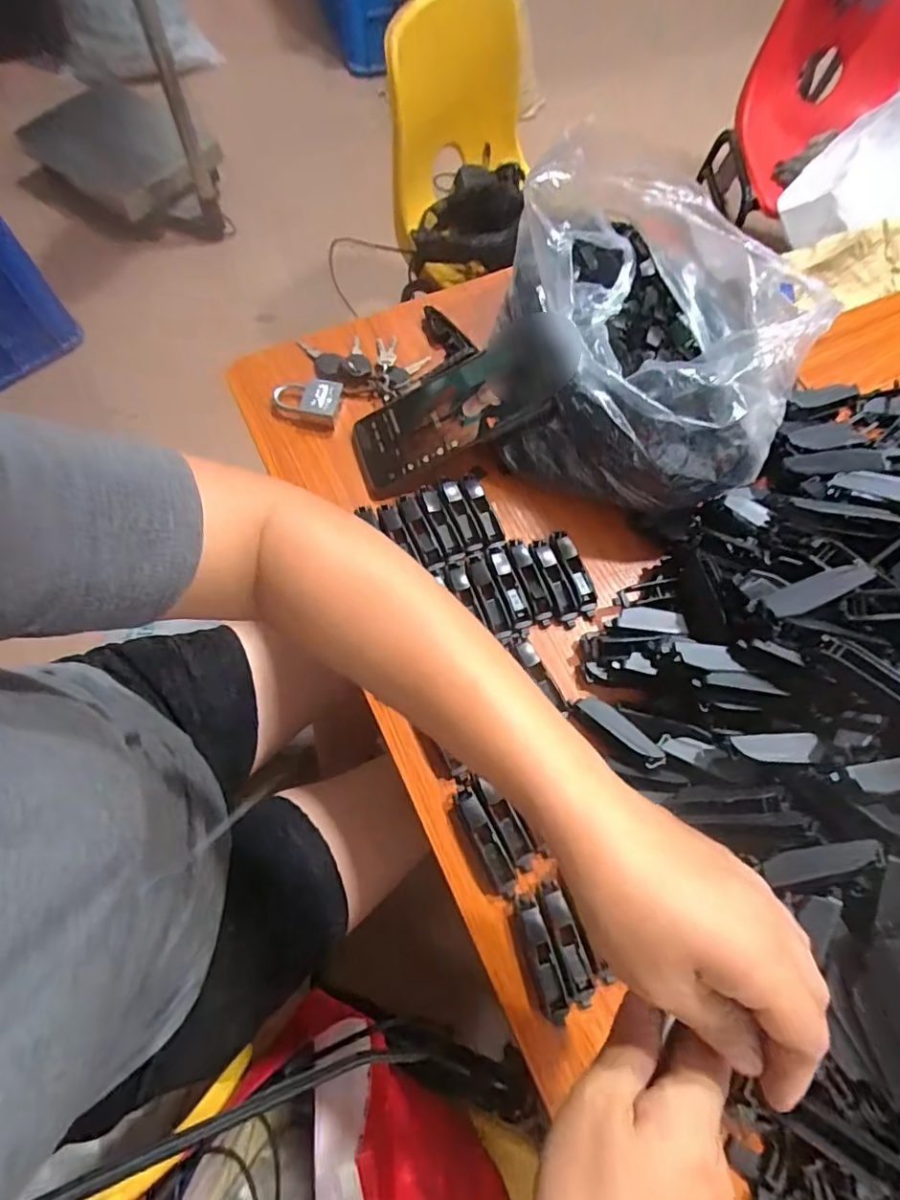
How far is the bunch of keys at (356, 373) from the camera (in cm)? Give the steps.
Edge pixels: (308, 359), (431, 359)
Real size ≈ 11.8 cm
Apparent size = 431 − 308 = 123 px
Focal length ≈ 560 px
Depth = focal length × real size ÷ apparent size = 560 × 11.8 ÷ 123 = 53.7 cm
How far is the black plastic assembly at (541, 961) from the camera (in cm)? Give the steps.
Edge pixels: (519, 899), (560, 1025)
Real size ≈ 8.5 cm
Apparent size = √((560 − 519)² + (1025 − 899)²) = 133 px
Depth = focal length × real size ÷ apparent size = 560 × 8.5 ÷ 133 = 35.8 cm
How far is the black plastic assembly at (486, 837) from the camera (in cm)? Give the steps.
Edge pixels: (459, 791), (510, 897)
Real size ≈ 8.1 cm
Apparent size = √((510 − 459)² + (897 − 791)²) = 118 px
Depth = focal length × real size ÷ apparent size = 560 × 8.1 ÷ 118 = 38.4 cm
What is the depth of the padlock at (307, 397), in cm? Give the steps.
Edge pixels: (271, 397), (342, 400)
Real size ≈ 6.4 cm
Apparent size = √((342 − 271)² + (400 − 397)²) = 71 px
Depth = focal length × real size ÷ apparent size = 560 × 6.4 ÷ 71 = 50.5 cm
